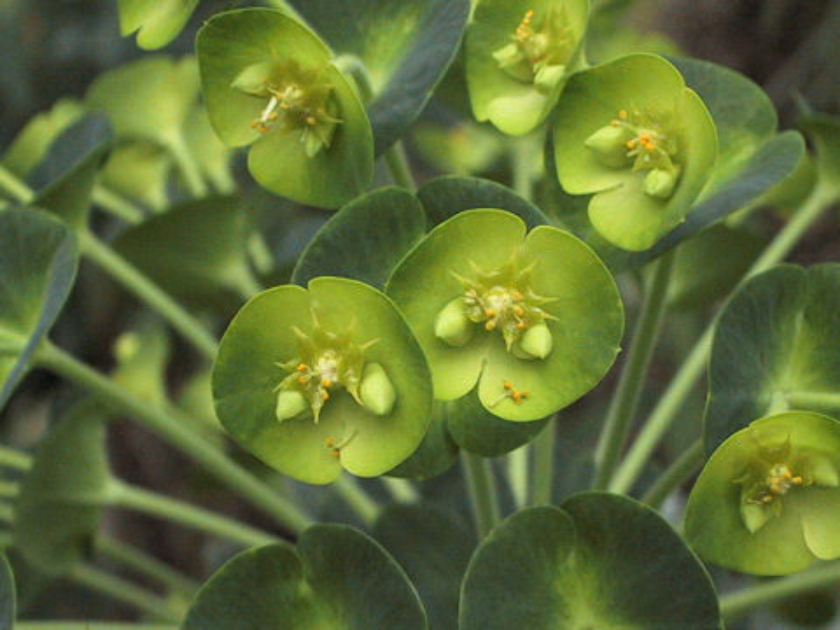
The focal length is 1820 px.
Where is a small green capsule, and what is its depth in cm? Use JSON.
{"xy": [377, 389], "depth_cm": 12.3}
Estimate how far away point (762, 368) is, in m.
0.131
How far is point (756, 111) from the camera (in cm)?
13.7
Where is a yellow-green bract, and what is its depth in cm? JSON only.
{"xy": [322, 380], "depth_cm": 12.4}
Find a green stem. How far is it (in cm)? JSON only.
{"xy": [704, 347], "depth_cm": 15.9}
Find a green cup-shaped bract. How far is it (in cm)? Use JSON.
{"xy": [539, 284], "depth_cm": 12.6}
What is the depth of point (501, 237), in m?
0.124
